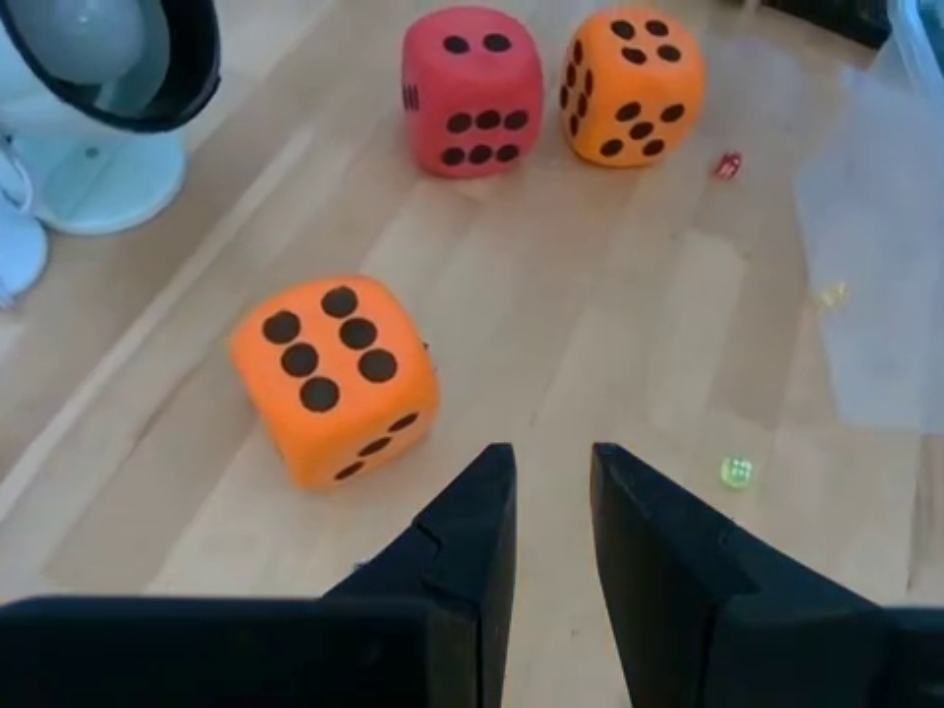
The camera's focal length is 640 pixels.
- If you're looking at the red die located at [472, 89] in the image and want to look at the orange die located at [329, 353] next, which way do you shift your gaze, left or right?
- Left
- To guard the orange die located at [329, 353] against a sideways collision with the red die located at [472, 89], on which side of the orange die located at [329, 353] should a bumper go, left or right?
- Right
- Tearing strips off a print of this image starting at its bottom, which of the red die located at [472, 89] or the orange die located at [329, 353] is torn away first?
- The orange die
